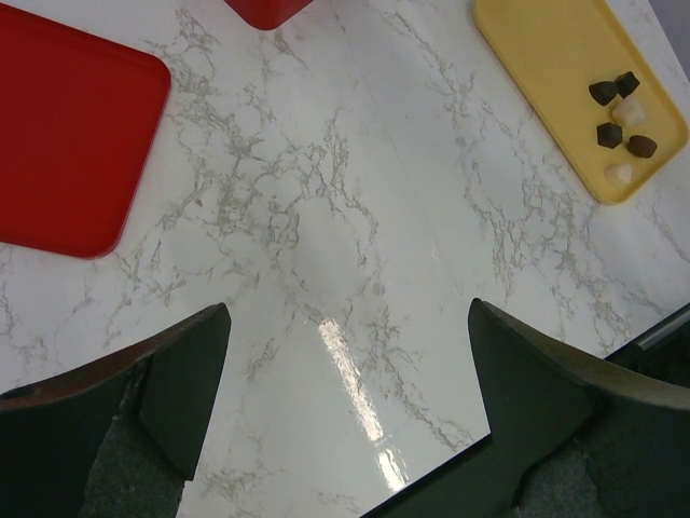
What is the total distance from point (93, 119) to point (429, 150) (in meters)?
0.313

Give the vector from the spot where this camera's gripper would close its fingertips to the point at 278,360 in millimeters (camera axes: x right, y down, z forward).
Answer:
(-59, 66, 205)

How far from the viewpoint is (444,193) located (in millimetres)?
441

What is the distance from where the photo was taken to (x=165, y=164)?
1.175 ft

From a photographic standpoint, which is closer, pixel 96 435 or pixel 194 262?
pixel 96 435

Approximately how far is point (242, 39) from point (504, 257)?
344 mm

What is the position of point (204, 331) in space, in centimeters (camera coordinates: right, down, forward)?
(-4.3, 2.1, 12.3)

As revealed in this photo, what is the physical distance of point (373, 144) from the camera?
0.427 metres

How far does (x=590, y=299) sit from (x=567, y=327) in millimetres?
49

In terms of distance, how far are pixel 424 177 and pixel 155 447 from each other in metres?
0.386

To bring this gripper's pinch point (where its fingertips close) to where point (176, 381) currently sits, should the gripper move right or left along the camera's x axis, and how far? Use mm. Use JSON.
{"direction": "left", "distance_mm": 42}

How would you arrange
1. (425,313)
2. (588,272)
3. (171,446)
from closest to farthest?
(171,446)
(425,313)
(588,272)

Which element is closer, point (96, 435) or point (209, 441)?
point (96, 435)

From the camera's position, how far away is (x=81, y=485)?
2.72 inches

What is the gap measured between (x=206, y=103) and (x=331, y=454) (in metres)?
0.327

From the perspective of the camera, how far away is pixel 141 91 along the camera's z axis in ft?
1.184

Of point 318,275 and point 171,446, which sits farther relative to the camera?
point 318,275

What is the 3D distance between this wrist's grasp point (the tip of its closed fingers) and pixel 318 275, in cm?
23.3

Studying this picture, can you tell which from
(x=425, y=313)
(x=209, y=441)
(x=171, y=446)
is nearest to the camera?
(x=171, y=446)

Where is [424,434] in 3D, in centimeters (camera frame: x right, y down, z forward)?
(6.6, 15.8, 38.2)

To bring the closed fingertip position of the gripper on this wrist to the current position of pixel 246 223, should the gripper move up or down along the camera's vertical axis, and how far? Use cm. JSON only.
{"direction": "up", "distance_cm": 5.0}

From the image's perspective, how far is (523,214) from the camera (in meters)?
0.469

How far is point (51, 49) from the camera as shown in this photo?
34.4 centimetres

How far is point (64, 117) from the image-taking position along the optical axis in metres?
0.337

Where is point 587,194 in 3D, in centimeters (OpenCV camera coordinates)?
(28.5, -7.9, 50.6)

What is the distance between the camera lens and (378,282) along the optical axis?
1.304 ft

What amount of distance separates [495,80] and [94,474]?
21.19 inches
